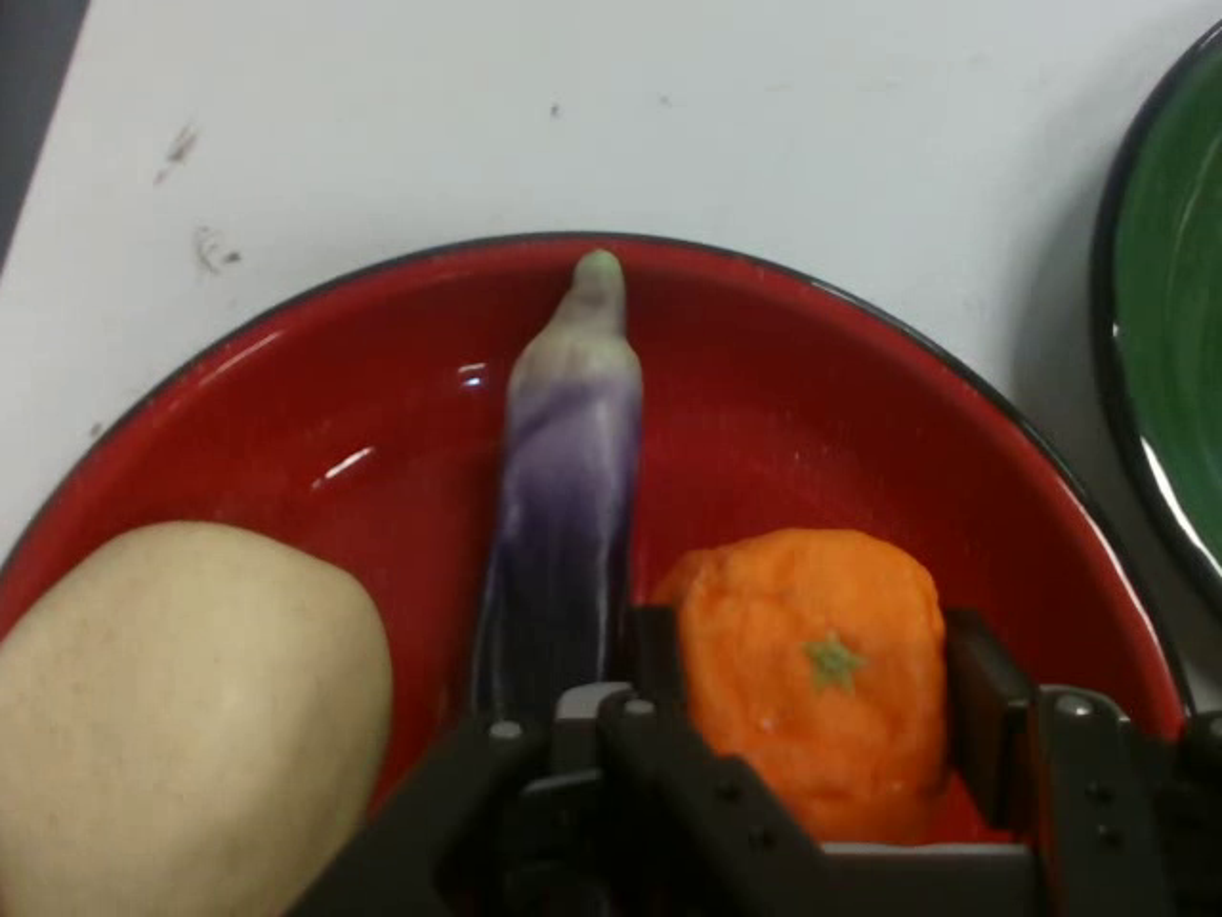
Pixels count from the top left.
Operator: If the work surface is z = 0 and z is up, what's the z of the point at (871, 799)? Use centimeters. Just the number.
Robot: 9.2
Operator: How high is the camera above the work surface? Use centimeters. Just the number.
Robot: 25.6
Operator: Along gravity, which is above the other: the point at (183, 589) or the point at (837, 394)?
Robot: point at (183, 589)
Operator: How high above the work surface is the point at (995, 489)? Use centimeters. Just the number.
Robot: 3.0
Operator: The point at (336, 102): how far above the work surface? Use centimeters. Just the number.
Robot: 0.0
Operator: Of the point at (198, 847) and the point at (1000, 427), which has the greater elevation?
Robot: point at (198, 847)
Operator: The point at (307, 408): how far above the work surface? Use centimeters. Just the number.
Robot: 1.9
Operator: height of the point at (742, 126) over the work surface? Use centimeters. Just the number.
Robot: 0.0
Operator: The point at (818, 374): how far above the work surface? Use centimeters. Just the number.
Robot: 2.4
